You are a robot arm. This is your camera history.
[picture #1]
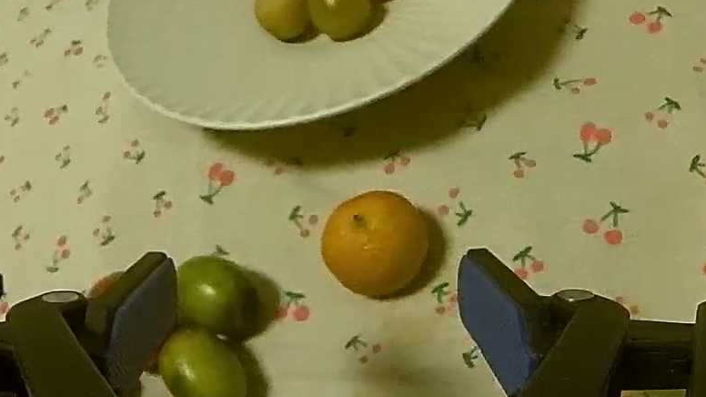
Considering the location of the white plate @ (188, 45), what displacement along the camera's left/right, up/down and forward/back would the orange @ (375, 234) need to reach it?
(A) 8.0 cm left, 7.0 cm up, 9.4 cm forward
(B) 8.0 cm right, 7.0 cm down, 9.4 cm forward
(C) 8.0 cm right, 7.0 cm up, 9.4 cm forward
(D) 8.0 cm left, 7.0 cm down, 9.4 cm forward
A
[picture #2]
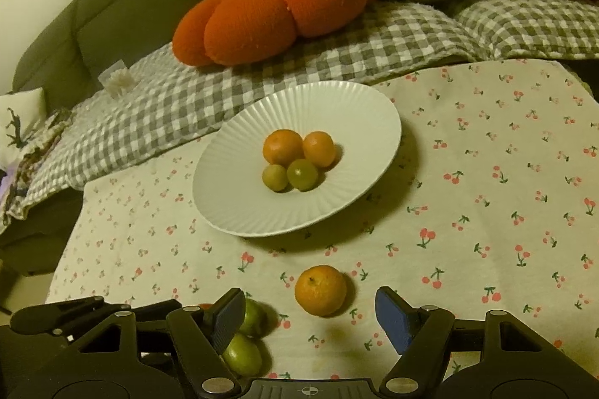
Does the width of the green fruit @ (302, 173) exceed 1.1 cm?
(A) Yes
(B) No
A
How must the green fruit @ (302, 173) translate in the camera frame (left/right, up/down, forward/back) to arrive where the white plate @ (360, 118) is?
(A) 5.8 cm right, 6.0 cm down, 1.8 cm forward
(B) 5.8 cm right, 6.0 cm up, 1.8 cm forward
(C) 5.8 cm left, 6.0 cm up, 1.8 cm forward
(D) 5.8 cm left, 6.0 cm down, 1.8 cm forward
B
